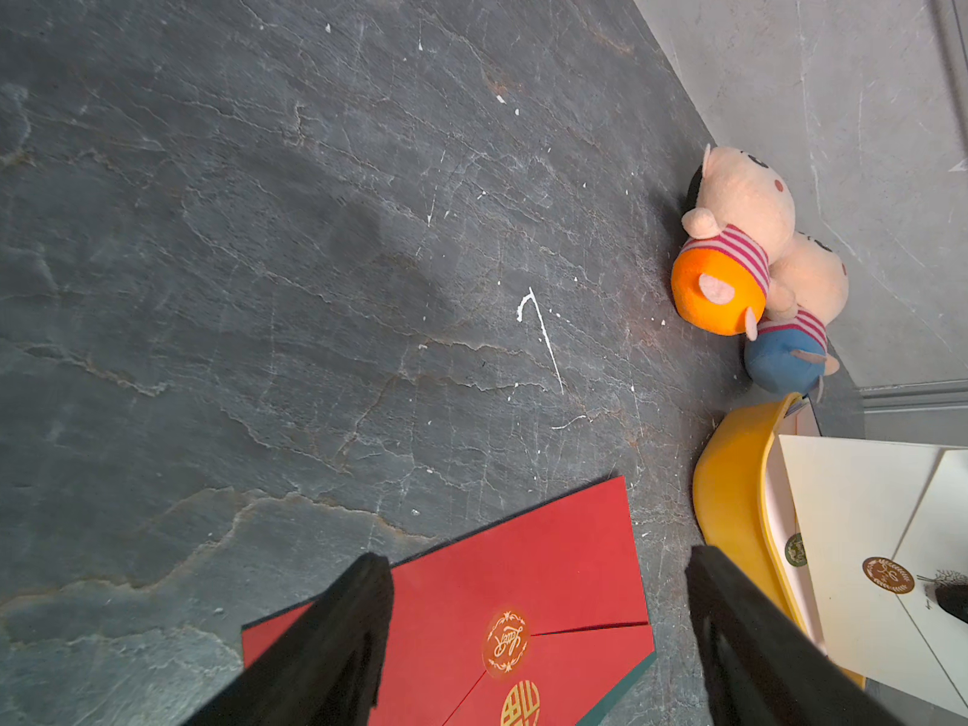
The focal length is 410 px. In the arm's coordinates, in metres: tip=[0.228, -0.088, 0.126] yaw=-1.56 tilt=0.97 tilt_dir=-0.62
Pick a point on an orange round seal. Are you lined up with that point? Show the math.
Orange round seal: at (886, 573)
Where the gripper would land if it went straight down: (366, 525)
Error right in the picture: about 0.335 m
Error up in the picture: about -0.049 m
Picture right, in the arm's axes = (cos(yaw), sin(yaw)) = (cos(-1.56), sin(-1.56)) = (0.011, -1.000)
Picture up, in the arm's axes = (-sin(yaw), cos(yaw)) = (1.000, 0.011)
Move = error right * picture right + error up * picture up = 0.335 * (0.011, -1.000) + (-0.049) * (1.000, 0.011) = (-0.045, -0.336) m
Goal = tip + move = (0.228, -0.088) + (-0.045, -0.336) = (0.183, -0.424) m
Length of the move = sqrt((-0.045)^2 + (-0.336)^2) = 0.339 m
Lined up (within 0.02 m)? 0.339 >= 0.02, so no
